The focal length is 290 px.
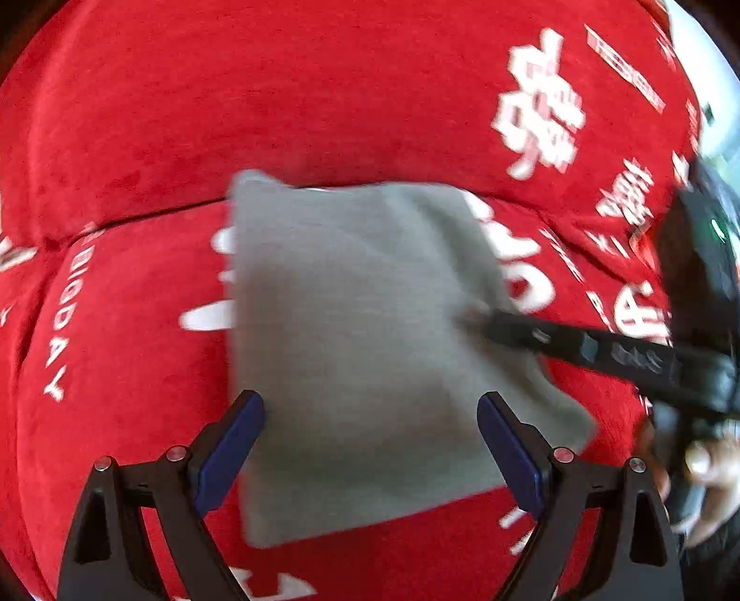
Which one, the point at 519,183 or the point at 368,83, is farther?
the point at 519,183

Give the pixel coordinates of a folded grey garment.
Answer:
(353, 340)

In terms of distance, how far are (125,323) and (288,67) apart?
0.258m

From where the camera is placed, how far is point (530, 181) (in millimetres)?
339

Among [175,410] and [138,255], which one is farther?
[138,255]

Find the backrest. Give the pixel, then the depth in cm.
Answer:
(272, 85), 19.0 cm

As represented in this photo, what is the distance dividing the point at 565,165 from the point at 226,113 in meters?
0.432

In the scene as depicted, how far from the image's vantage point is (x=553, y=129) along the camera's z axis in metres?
0.272

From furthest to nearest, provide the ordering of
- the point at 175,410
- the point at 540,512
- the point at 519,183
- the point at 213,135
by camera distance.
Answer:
the point at 519,183 > the point at 213,135 > the point at 175,410 > the point at 540,512

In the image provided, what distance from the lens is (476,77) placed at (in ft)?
0.716

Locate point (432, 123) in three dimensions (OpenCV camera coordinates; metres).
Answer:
(0.063, -0.179, 0.251)

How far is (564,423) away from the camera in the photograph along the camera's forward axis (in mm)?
157

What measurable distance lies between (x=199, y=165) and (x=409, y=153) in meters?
0.212

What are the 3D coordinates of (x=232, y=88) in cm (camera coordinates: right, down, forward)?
(-11.7, -18.3, 18.0)

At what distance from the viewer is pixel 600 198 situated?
0.390 m

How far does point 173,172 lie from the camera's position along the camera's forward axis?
0.719ft

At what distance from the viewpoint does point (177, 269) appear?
22.1 centimetres

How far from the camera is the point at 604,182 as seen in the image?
0.362 metres

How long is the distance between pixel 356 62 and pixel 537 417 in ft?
1.031

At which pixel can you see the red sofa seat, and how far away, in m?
(121,368), 0.165 m
